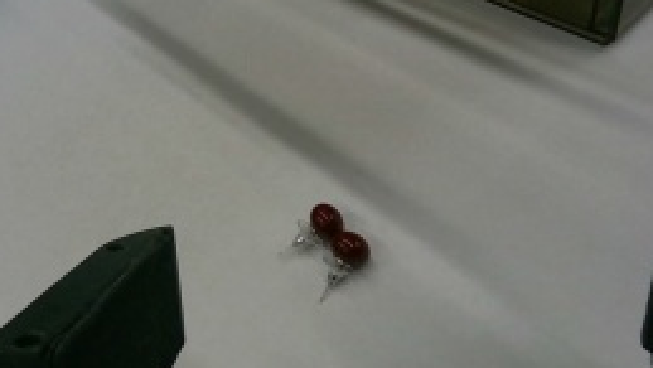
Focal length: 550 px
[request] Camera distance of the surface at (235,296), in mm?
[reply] 156 millimeters
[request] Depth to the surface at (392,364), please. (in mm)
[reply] 133 millimeters
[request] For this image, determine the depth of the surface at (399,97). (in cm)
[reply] 19.2 centimeters
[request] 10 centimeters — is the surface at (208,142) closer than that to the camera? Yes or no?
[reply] No
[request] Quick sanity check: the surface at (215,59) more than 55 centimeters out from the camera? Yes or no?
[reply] No
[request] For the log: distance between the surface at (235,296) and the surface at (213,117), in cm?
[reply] 7.9 centimeters
